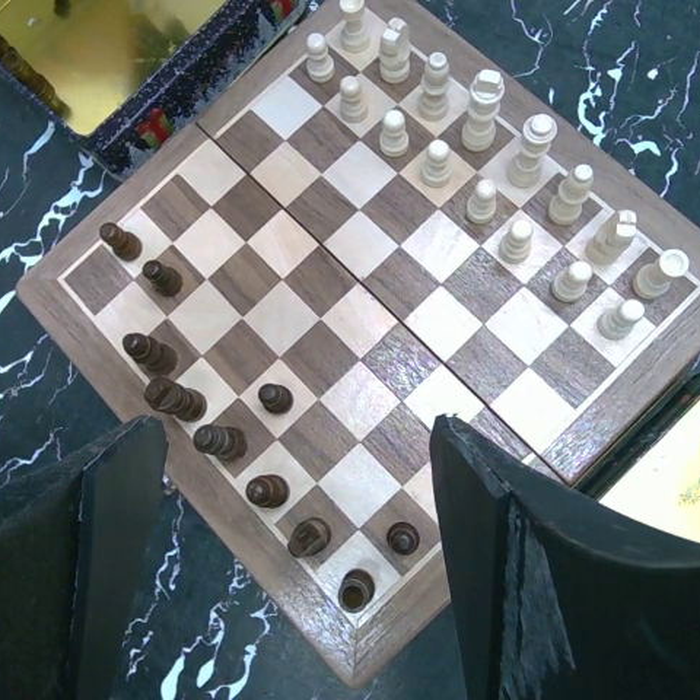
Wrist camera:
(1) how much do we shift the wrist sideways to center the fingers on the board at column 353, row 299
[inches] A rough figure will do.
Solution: Right: 1 in
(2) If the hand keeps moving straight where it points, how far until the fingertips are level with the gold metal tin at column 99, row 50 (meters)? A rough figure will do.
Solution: 0.34 m
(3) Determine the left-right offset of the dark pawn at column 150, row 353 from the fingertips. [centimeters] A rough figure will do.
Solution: Left: 8 cm
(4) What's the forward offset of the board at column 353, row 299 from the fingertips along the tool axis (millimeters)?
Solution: 155 mm
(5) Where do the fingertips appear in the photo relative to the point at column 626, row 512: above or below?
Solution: Above
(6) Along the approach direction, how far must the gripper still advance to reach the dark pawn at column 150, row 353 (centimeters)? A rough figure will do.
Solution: 12 cm
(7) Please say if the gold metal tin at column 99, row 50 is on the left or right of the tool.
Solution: Left
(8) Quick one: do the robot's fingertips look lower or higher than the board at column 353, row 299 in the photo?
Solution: Lower
